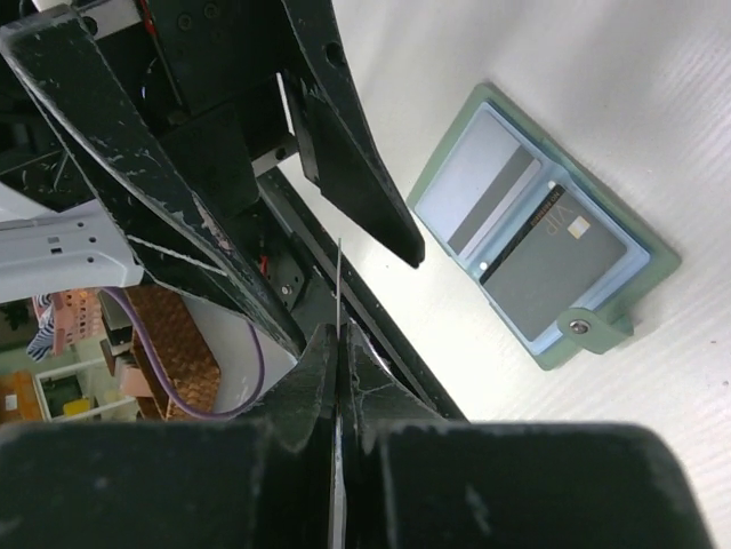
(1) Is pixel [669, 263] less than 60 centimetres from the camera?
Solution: yes
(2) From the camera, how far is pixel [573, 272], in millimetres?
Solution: 288 millimetres
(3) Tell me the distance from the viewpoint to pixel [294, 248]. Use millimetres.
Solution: 504 millimetres
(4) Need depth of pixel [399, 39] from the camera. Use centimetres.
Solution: 36.2 centimetres
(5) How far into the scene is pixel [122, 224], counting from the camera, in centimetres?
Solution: 17.5 centimetres
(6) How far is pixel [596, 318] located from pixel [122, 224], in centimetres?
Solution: 22.7 centimetres
